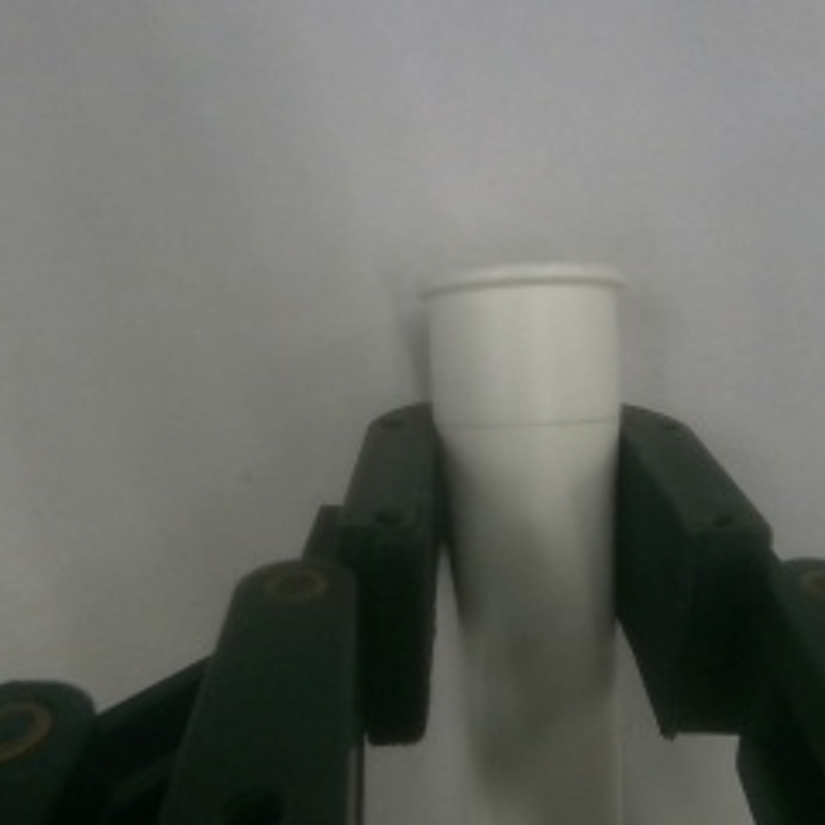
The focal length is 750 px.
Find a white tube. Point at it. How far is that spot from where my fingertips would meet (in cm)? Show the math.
Where the fingertips would meet: at (515, 456), depth ≈ 11.2 cm
White tube: at (524, 331), depth ≈ 7.2 cm
Ahead = object depth − fingertip depth = 7.2 − 11.2 = -4.0 cm
Right of the fingertips ≈ -0.2 cm
Down from the fingertips ≈ -1.4 cm
Straight-line distance = √(ahead² + right² + down²) = √((-4.0)² + (-0.2)² + (-1.4)²) = 4.2 cm
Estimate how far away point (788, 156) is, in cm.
11.0
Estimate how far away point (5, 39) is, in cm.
10.9
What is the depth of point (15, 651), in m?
0.11
